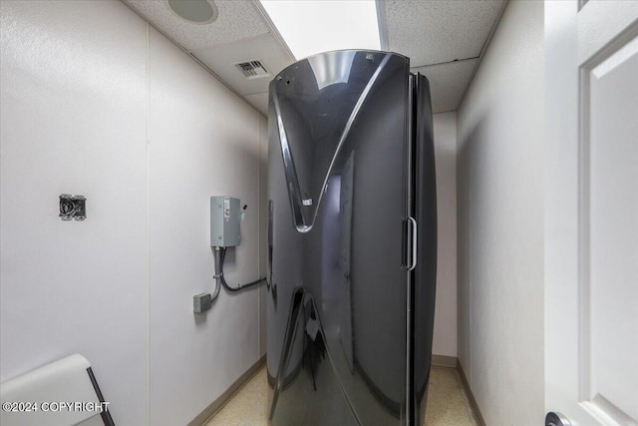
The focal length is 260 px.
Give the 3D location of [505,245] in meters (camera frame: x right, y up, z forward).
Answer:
(0.93, -0.16, 1.31)

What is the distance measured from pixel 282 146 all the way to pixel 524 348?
4.83 ft

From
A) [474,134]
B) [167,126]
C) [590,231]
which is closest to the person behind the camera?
[590,231]

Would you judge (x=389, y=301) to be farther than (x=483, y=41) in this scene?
No

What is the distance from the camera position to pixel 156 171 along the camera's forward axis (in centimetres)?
148

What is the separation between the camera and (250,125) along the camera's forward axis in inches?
95.4

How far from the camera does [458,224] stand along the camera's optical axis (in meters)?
2.47

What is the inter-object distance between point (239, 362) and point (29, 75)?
214 cm

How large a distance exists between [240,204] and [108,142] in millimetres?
1037

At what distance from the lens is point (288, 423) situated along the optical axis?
4.82ft

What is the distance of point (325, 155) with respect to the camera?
4.41ft

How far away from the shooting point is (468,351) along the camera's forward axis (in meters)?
2.09

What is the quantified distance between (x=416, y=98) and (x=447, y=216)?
1.52 m

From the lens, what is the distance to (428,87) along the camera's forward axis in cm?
155

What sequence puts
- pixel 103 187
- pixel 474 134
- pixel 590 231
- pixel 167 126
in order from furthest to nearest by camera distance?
1. pixel 474 134
2. pixel 167 126
3. pixel 103 187
4. pixel 590 231

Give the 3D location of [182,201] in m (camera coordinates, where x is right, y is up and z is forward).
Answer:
(-0.86, 0.08, 1.66)

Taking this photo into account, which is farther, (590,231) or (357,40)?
(357,40)

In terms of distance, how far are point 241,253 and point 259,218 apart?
42 centimetres

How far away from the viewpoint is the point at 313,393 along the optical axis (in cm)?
139

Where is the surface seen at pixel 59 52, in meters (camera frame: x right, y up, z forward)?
(-1.04, 0.64, 1.05)

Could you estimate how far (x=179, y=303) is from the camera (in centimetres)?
162

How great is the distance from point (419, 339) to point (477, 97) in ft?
5.45

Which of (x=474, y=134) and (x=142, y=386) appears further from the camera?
(x=474, y=134)
